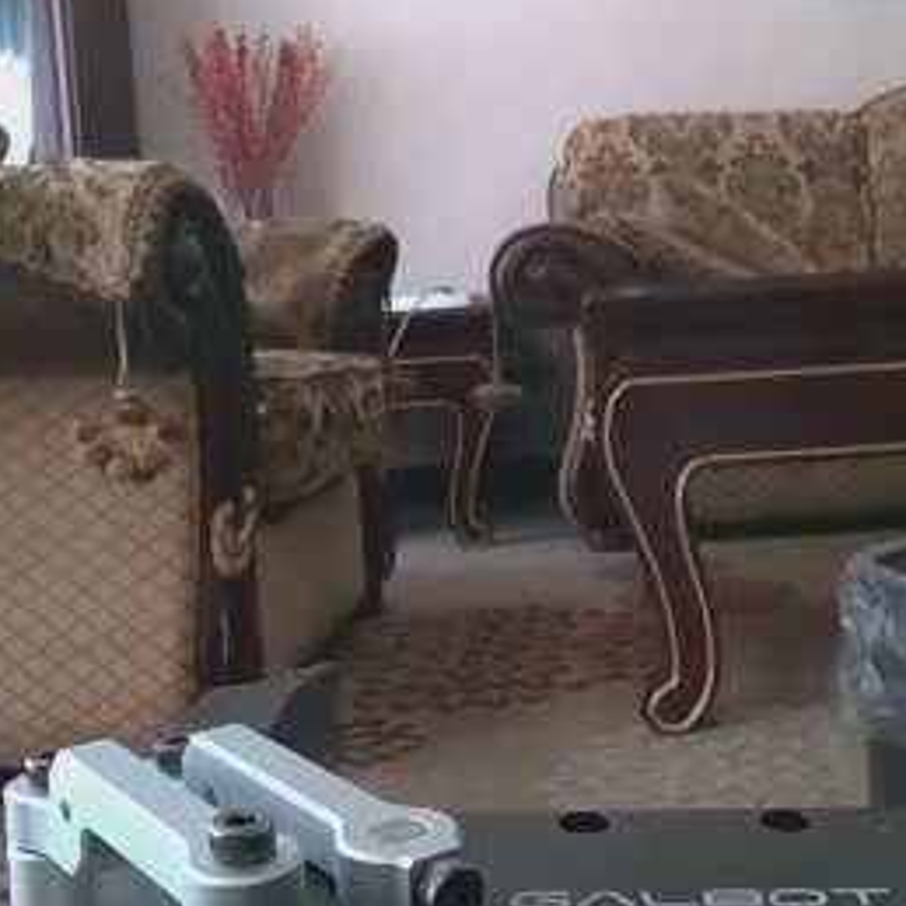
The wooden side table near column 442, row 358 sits 2799 millimeters from the camera.
